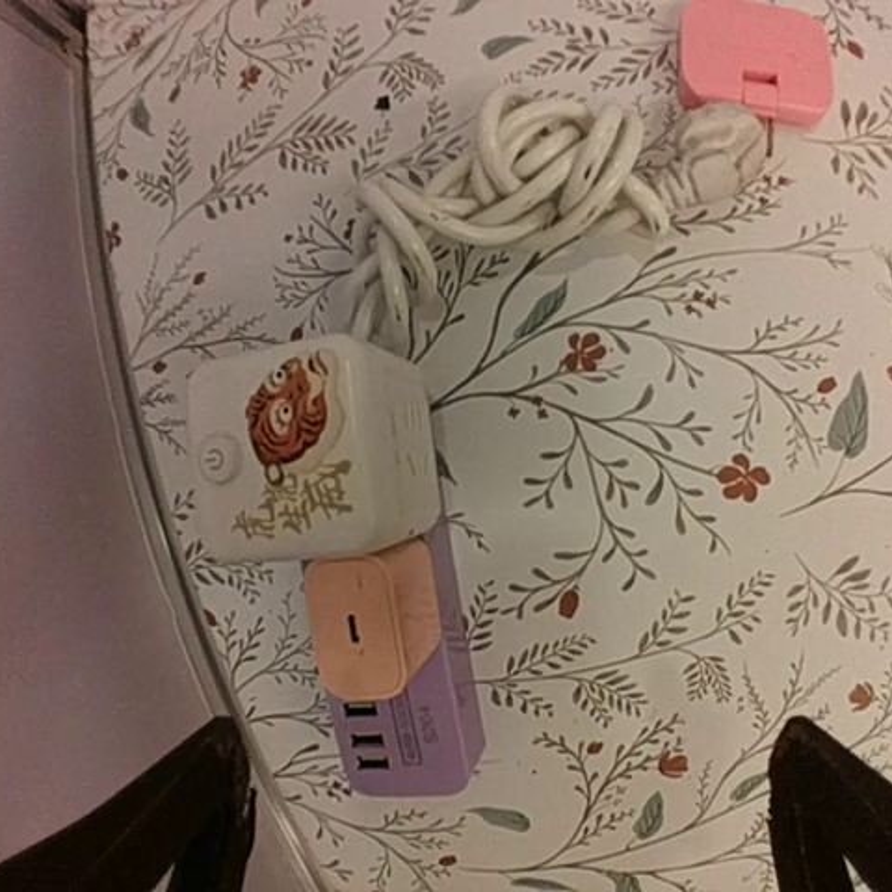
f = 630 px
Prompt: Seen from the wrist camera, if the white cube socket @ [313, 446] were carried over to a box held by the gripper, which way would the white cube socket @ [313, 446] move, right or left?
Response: Right.

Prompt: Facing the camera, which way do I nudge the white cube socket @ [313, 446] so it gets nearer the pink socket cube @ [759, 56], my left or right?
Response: Left.

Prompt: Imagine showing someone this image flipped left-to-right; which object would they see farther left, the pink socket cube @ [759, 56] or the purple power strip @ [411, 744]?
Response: The pink socket cube.

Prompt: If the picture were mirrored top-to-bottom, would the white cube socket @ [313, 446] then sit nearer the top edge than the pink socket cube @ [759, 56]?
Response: Yes.

